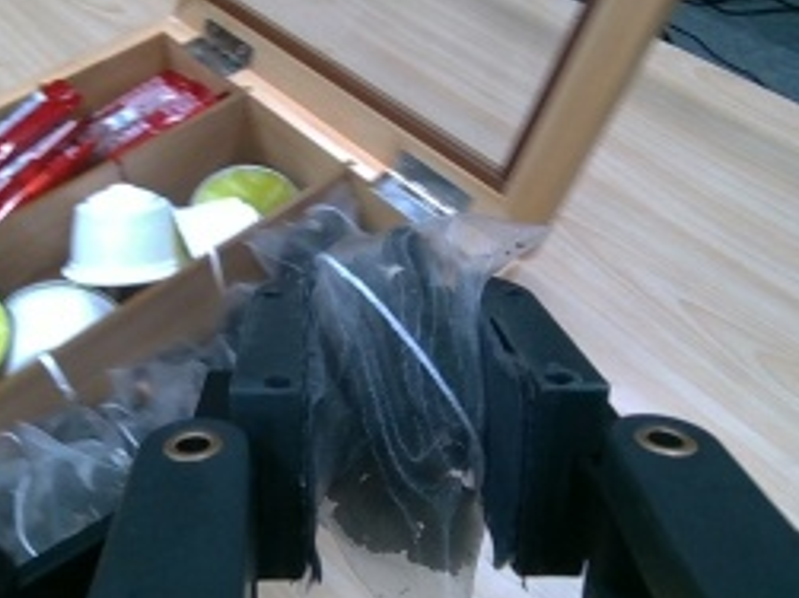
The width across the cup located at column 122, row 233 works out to forty-one millimetres.
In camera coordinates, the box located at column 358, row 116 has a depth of two hundred ninety millimetres.
